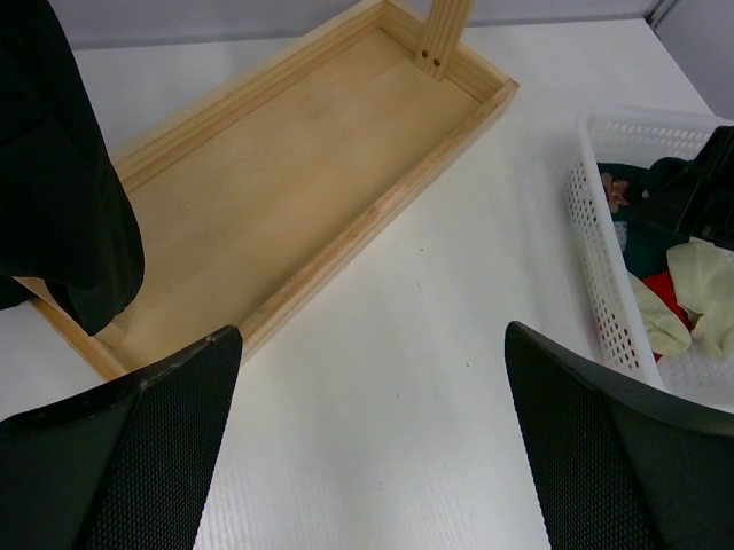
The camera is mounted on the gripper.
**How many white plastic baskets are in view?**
One

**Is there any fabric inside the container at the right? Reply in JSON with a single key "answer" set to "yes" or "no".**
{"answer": "yes"}

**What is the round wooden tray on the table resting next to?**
The wooden tray isn't round but rectangular, and it rests on the white table near a white basket.

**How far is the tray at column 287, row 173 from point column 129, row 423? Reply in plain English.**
The 3D distance between the tray at column 287, row 173 and point column 129, row 423 comes to 46.4 centimeters.

